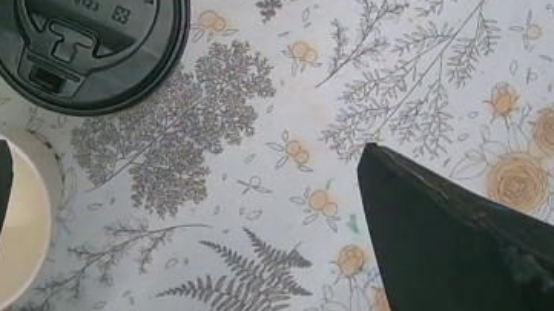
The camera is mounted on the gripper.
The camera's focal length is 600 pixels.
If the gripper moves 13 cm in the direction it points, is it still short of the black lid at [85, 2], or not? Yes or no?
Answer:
no
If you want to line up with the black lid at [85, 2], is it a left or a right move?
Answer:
left
